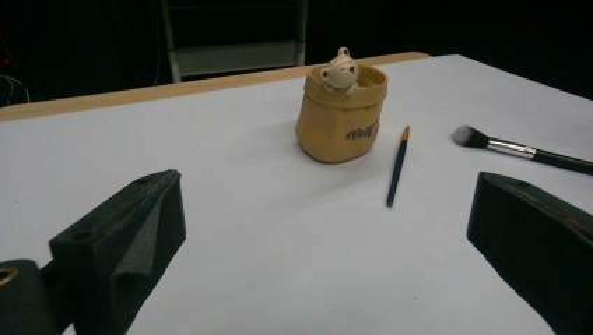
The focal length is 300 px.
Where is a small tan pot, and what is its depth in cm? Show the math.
Pixel: (340, 116)
Edges: (329, 162), (352, 59)
Size in the image = √((352 − 329)² + (162 − 59)²) = 106 px
True size ≈ 9.8 cm
Depth = focal length × true size / size in the image = 300 × 9.8 / 106 = 27.7 cm
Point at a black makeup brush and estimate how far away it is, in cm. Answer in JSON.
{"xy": [525, 150], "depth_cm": 32.6}
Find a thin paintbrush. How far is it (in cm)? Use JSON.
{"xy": [397, 165], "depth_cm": 30.0}
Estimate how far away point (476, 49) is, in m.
1.186
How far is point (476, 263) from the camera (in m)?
0.215
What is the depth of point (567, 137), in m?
0.377
